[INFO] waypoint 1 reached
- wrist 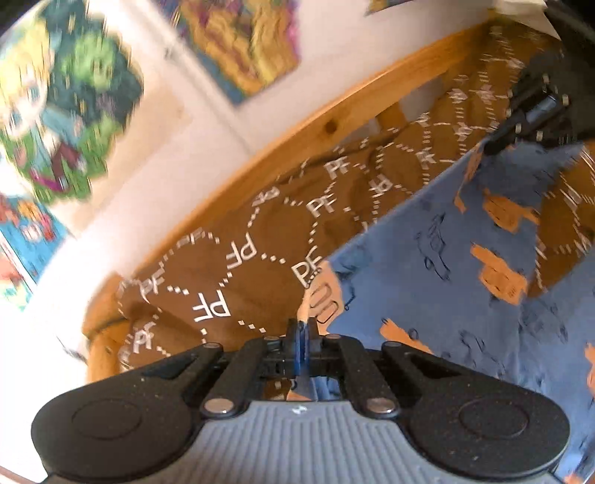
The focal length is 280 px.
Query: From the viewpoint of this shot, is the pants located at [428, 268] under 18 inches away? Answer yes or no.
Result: yes
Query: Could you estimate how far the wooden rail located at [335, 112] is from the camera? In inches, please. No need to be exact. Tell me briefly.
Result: Roughly 14 inches.
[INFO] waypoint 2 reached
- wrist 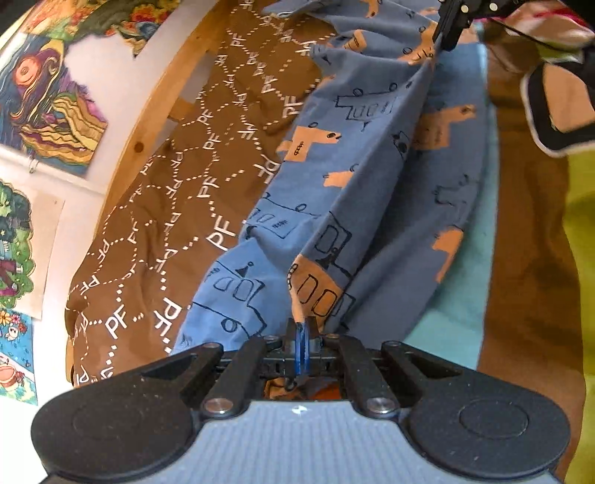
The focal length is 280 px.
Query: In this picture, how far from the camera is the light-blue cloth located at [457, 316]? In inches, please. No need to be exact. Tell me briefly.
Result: It's 6 inches away.
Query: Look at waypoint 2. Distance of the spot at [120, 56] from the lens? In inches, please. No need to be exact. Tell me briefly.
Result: Approximately 15 inches.
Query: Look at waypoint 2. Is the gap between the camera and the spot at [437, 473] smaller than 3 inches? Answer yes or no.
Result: yes
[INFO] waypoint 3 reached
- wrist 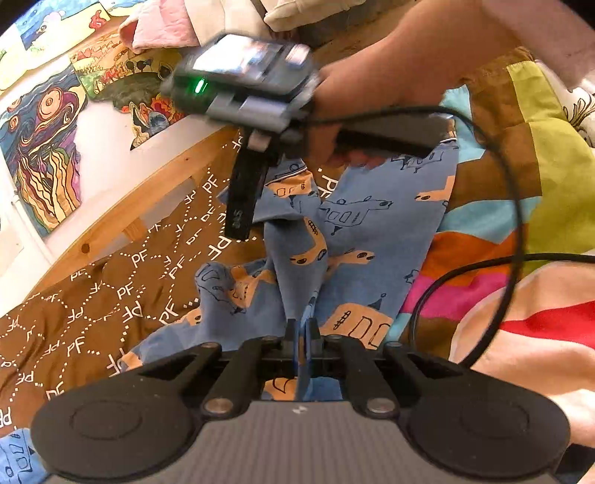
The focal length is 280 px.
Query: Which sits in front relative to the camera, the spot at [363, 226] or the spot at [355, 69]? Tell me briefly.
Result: The nearer one is the spot at [355, 69].
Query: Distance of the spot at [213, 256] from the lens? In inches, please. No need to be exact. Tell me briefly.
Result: The spot at [213, 256] sits about 12 inches away.
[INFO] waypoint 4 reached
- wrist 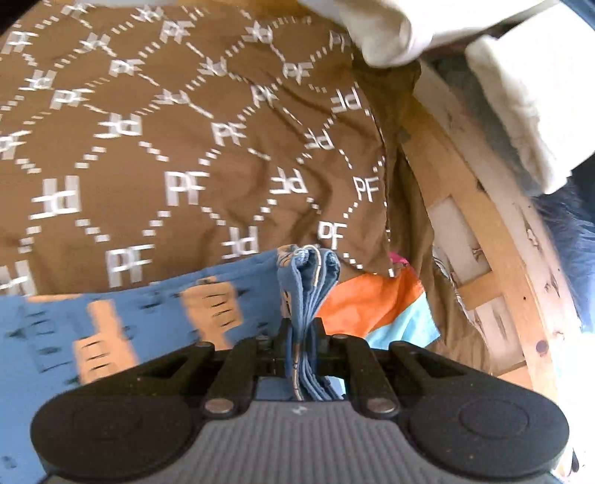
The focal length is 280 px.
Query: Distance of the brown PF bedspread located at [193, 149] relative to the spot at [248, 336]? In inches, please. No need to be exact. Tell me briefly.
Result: That's roughly 6 inches.
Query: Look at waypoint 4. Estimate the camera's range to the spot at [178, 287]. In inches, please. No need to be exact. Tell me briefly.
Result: The spot at [178, 287] sits about 8 inches away.
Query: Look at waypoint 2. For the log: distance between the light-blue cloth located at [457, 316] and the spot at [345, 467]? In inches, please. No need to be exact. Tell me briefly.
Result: It's about 5 inches.
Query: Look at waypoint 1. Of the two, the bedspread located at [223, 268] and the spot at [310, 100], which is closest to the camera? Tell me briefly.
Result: It's the bedspread located at [223, 268].
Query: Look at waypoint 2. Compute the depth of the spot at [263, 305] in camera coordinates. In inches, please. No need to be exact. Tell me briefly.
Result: Close to 8 inches.
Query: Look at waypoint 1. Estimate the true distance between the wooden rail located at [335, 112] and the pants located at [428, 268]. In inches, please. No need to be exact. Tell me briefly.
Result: ~10 inches
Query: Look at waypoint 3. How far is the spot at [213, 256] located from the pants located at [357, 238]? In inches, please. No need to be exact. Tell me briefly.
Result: The distance is about 7 inches.
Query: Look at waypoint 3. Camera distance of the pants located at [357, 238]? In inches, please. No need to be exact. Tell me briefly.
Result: I'd say 10 inches.
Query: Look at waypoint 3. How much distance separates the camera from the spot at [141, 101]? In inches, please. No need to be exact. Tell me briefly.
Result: Close to 20 inches.
